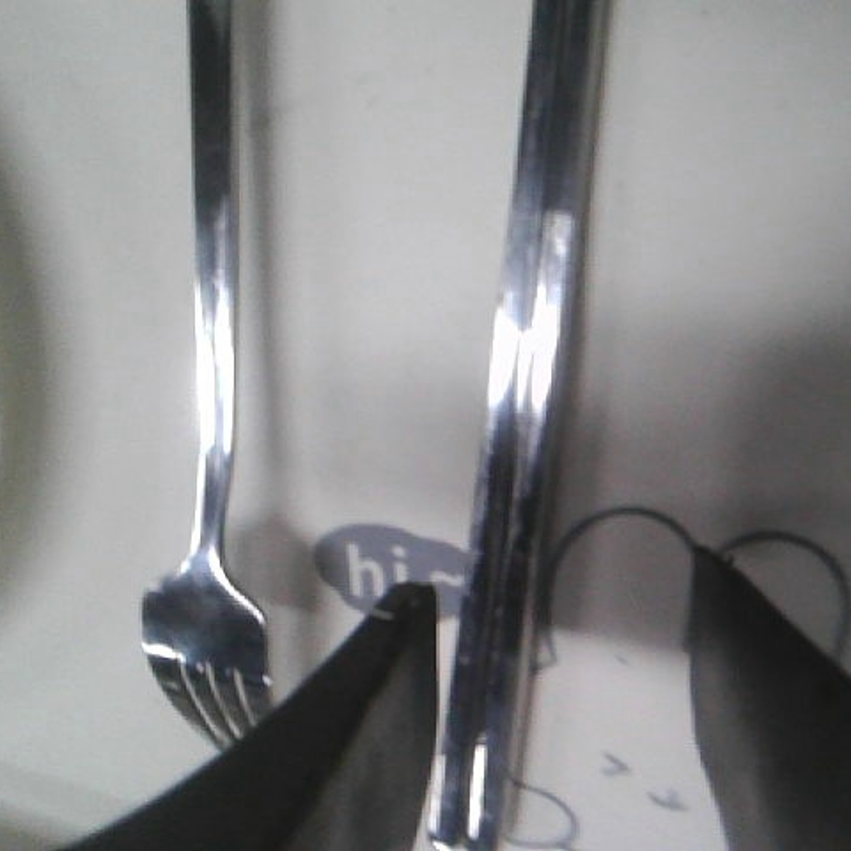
In the direction the gripper is pointing, how far off is the fork at pixel [204, 630]?
Answer:
Something like 2.4 centimetres.
For alignment with the fork at pixel [204, 630], what lateral step should the arm take?
Answer:
Estimate: 6.0 centimetres to the left.
